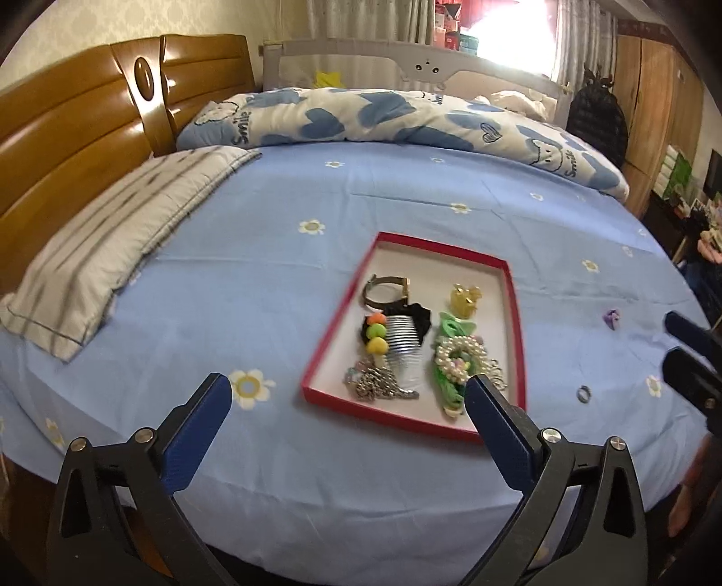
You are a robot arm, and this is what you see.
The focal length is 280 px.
The watch located at x=386, y=288 lies at roughly 0.37 m from the camera.
The z-distance from the camera to the heart-print quilt located at x=406, y=117 is 0.79 m.
From where the picture was taken, the striped pillow located at x=113, y=235 is about 0.36 m away.
Out of the spot at pixel x=585, y=302 and the red tray located at x=336, y=325, closest to the camera is the red tray located at x=336, y=325.
Of the spot at pixel x=483, y=234 and the spot at pixel x=128, y=408, nearest the camera position is the spot at pixel x=128, y=408.
